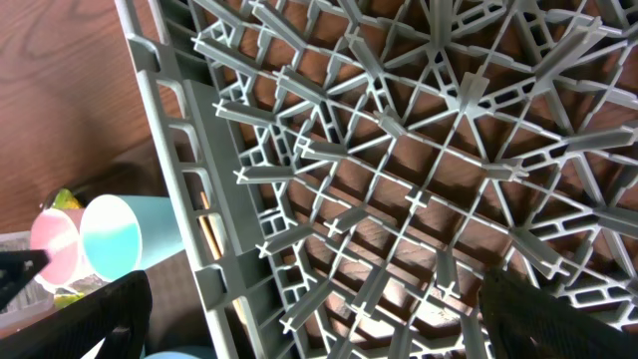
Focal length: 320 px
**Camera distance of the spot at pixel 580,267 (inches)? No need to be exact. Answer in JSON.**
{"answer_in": 8}

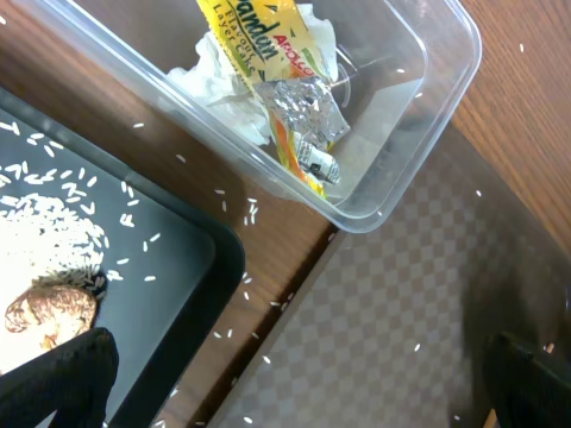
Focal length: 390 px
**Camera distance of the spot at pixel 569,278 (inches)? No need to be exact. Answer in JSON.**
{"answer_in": 15}

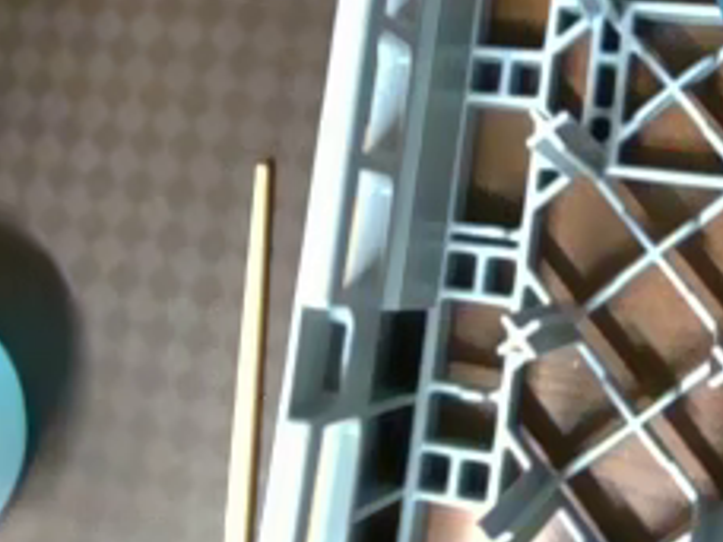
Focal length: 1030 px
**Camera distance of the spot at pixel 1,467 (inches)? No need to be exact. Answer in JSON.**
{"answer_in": 16}

